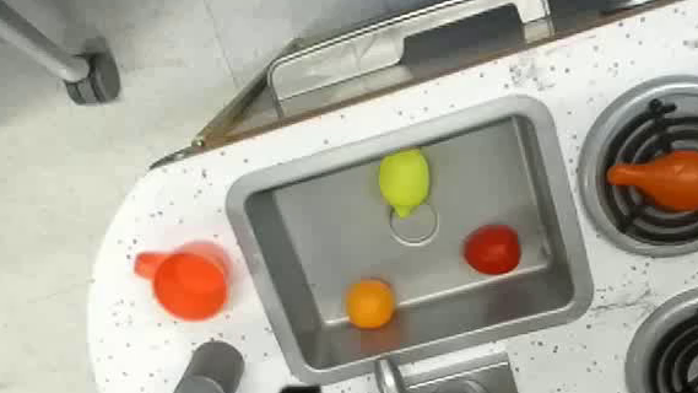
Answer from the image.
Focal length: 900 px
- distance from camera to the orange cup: 0.65m
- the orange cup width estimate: 0.06m
